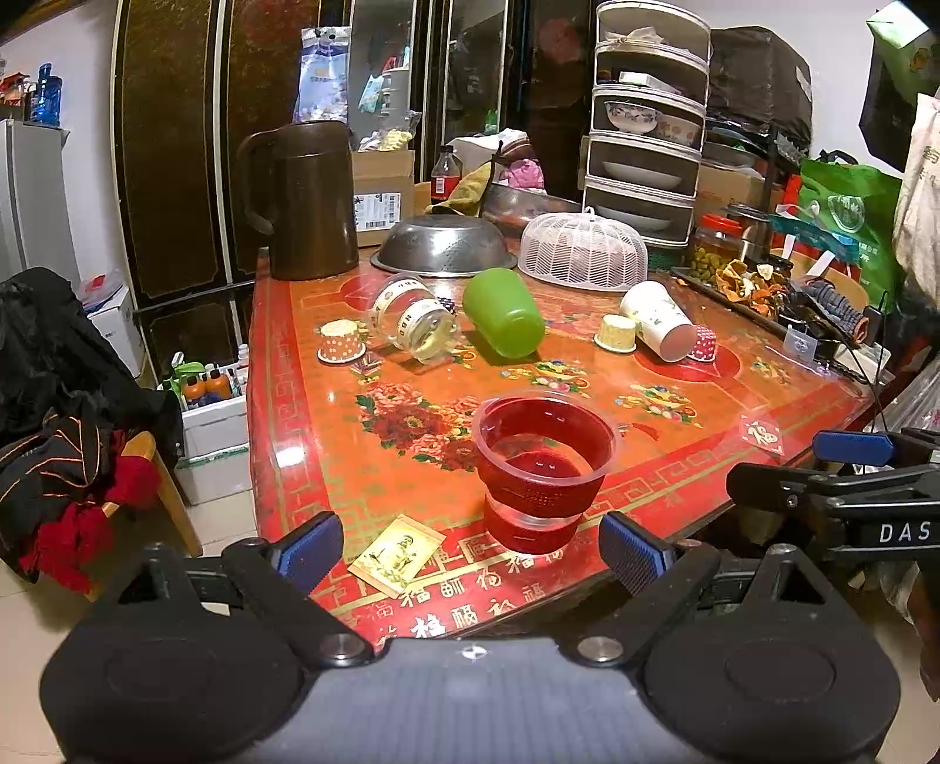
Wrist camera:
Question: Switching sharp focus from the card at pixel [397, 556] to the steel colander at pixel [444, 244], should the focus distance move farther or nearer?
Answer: farther

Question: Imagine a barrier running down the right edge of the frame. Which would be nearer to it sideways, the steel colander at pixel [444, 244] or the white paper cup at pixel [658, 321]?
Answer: the white paper cup

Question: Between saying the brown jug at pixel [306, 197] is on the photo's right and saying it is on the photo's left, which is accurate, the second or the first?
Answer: the second

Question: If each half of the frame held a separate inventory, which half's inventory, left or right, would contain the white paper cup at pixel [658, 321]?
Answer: right

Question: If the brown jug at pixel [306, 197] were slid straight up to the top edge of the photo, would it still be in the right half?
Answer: no

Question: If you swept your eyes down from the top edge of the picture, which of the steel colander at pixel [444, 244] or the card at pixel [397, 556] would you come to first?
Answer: the steel colander

